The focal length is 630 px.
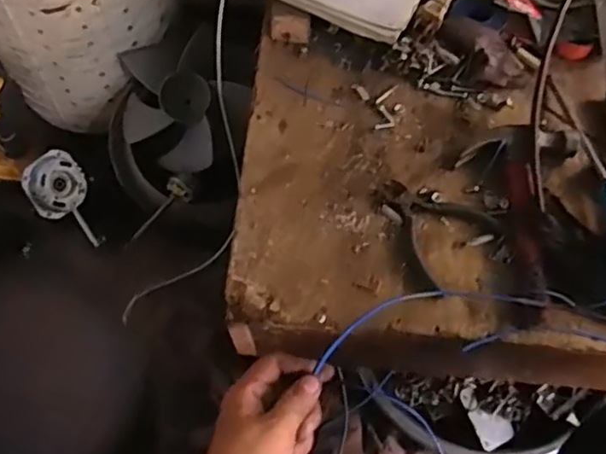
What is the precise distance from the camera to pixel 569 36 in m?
0.615

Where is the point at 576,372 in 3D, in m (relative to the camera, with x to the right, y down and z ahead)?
(0.225, 0.121, 0.534)

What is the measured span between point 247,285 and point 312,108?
0.622ft

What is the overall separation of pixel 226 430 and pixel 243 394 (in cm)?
2.7

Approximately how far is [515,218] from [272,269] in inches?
8.15

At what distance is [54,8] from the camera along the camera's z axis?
28.14 inches

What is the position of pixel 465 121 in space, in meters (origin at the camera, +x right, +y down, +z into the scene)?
(0.149, -0.098, 0.592)

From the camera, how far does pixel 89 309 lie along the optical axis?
0.864 metres

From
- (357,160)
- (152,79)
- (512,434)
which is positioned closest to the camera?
(357,160)

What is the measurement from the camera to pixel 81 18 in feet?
2.410

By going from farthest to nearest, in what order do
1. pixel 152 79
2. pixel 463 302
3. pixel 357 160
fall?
pixel 152 79, pixel 357 160, pixel 463 302

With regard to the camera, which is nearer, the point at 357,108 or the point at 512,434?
the point at 357,108

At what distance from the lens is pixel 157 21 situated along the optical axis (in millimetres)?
835

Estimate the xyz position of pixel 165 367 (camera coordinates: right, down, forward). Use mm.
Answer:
(-179, 182, 799)

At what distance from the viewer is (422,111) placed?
1.964 feet

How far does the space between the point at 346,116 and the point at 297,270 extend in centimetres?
16.3

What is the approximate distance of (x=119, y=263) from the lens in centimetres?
88.6

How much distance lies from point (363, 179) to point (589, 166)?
194 millimetres

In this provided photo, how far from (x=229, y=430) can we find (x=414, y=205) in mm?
258

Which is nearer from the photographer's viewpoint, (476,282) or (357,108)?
(476,282)

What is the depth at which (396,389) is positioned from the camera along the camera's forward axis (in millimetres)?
728

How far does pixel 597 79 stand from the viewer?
610 mm

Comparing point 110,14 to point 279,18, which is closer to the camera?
point 279,18
